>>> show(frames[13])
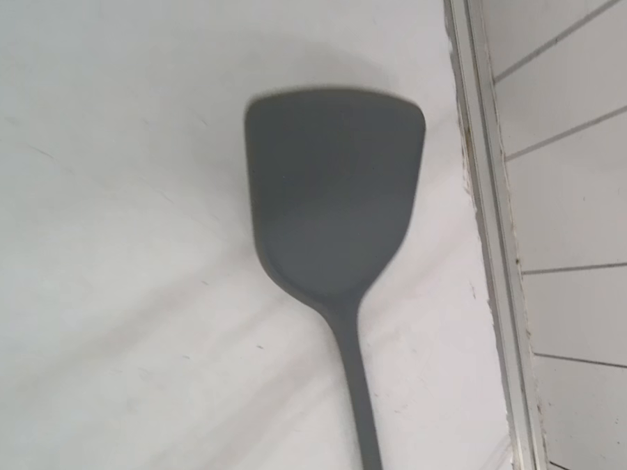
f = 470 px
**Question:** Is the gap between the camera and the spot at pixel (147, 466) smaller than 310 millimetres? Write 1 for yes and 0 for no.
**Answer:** 1

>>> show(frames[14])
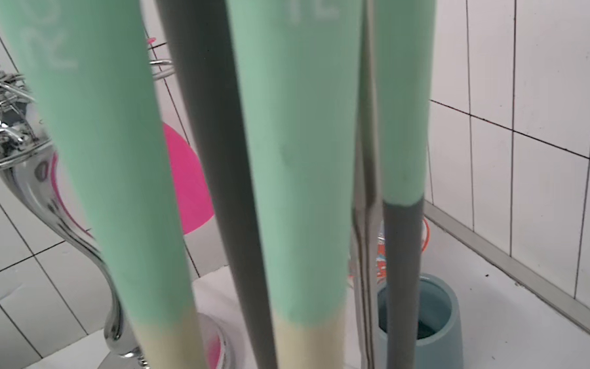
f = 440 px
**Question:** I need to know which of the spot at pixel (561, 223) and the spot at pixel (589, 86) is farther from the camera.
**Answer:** spot at pixel (561, 223)

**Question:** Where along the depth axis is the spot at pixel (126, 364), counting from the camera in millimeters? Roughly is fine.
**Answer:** 462

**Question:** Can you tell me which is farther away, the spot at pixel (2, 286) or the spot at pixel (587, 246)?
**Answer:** spot at pixel (2, 286)

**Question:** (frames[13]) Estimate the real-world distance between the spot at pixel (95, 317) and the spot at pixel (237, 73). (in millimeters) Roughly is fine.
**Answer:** 121

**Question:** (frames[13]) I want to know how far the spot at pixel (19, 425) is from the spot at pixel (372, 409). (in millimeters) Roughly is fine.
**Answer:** 146

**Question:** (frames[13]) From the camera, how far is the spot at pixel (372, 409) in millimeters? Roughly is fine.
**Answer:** 230

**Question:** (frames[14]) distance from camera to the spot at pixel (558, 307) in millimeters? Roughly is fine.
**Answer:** 421

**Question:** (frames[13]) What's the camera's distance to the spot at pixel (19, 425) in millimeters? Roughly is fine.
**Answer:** 198

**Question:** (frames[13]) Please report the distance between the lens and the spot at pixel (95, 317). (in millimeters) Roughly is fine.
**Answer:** 211

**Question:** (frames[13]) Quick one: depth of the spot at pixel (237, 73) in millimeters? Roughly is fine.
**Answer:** 243

